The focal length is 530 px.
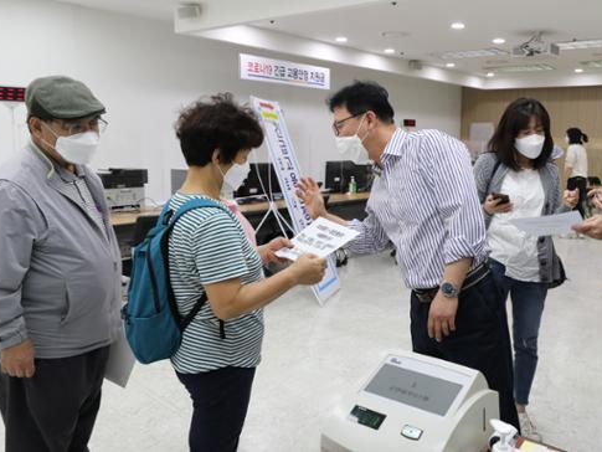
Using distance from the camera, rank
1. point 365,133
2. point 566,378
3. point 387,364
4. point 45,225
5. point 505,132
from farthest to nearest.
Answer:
point 566,378 → point 505,132 → point 365,133 → point 45,225 → point 387,364

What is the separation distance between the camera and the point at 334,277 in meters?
5.05

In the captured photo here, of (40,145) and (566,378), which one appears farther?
(566,378)

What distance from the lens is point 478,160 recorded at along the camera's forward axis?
2365 mm

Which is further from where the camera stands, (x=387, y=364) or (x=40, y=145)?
(x=40, y=145)

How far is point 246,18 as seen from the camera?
601 centimetres

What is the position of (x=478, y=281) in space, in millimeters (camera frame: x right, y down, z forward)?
(577, 180, 1675)

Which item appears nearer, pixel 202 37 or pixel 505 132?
pixel 505 132

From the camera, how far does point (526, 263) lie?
2231mm

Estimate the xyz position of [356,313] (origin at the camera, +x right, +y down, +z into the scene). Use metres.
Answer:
(0.47, 0.74, 4.40)

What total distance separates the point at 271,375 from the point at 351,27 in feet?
18.9

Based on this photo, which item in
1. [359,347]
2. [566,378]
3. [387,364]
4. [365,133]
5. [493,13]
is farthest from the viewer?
[493,13]

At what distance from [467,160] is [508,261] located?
2.58 ft

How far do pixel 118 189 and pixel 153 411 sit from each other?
2.86 metres

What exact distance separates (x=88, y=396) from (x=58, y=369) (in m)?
0.24

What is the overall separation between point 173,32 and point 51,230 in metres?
6.47

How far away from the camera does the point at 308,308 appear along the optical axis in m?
4.52

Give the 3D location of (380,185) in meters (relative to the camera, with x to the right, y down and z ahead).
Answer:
(0.28, -0.14, 1.83)

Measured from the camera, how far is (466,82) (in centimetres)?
1208

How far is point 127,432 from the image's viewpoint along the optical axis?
2.61 metres

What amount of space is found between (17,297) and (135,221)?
307cm

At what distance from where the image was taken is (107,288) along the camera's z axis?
5.50ft

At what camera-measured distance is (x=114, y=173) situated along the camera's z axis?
5093 mm
